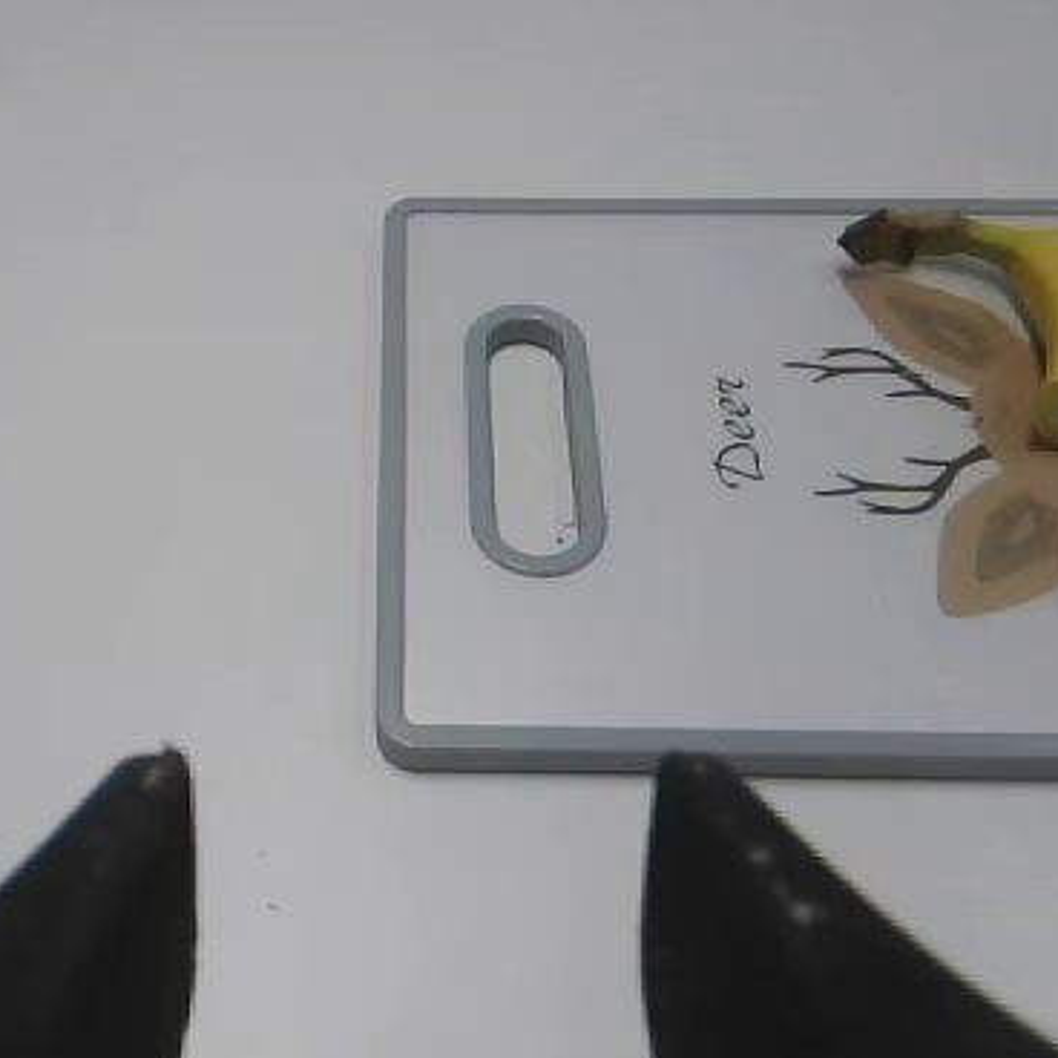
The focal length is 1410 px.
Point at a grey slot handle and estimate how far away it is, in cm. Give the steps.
Location: (504, 326)
Edges: (470, 443), (597, 439)
Apparent size = sqrt((597 - 470)^2 + (443 - 439)^2) = 127 px
Real size: about 3.9 cm
Distance = focal length * real size / apparent size = 1410 * 3.9 / 127 = 43.3 cm
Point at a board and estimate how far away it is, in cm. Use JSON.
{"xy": [809, 570], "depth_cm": 40.8}
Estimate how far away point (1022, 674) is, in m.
0.39
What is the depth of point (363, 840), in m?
0.36
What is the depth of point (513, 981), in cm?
33.7
